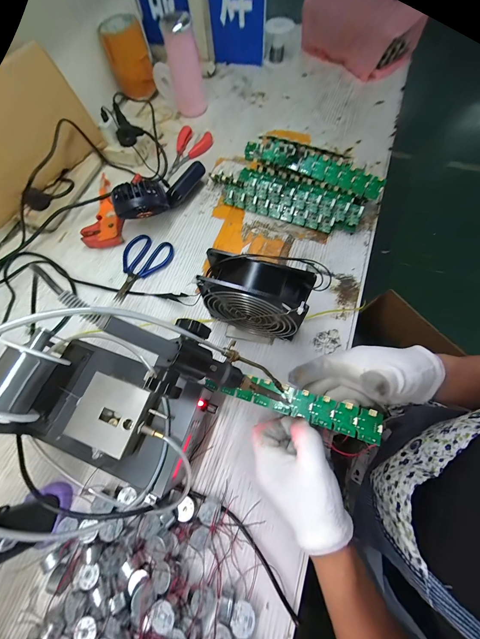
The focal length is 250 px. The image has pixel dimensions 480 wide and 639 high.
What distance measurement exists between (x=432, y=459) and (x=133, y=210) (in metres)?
0.505

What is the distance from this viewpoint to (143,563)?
0.257m

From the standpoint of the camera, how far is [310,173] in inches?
15.90

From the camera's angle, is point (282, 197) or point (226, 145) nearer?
point (282, 197)

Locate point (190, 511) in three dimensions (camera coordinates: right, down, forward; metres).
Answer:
(-0.056, 0.217, 0.273)

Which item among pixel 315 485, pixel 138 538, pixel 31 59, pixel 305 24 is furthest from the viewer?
pixel 305 24

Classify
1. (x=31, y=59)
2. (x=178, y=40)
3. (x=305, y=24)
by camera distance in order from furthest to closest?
1. (x=305, y=24)
2. (x=178, y=40)
3. (x=31, y=59)

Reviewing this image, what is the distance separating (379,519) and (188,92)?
778 millimetres

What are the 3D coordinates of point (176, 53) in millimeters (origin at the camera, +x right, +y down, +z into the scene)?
(-118, -492, 459)

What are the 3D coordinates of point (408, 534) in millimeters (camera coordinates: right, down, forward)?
(149, 192, 220)

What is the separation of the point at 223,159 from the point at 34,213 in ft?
1.195

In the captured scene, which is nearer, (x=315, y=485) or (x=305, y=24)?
(x=315, y=485)

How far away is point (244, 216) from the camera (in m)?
0.443

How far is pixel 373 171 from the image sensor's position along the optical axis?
0.485m

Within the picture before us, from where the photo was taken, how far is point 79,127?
45.0cm

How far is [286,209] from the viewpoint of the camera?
1.370 ft

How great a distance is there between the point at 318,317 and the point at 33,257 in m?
0.498

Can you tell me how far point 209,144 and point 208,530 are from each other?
63.0 cm

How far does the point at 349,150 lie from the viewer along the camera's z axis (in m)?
0.513

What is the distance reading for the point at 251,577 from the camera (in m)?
0.252

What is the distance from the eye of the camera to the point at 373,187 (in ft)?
1.284

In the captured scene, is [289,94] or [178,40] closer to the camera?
[178,40]

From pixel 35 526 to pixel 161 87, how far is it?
801 mm
